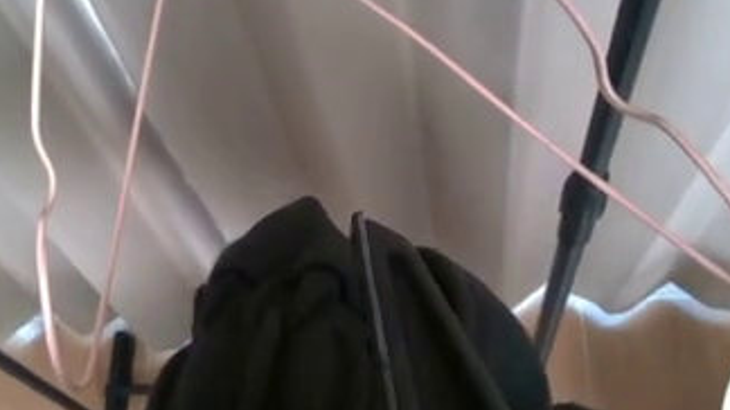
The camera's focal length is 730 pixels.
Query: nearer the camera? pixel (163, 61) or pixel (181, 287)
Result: Pixel (163, 61)
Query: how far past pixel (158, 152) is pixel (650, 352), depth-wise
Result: 17.2in
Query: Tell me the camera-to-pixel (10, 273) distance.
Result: 43.8in
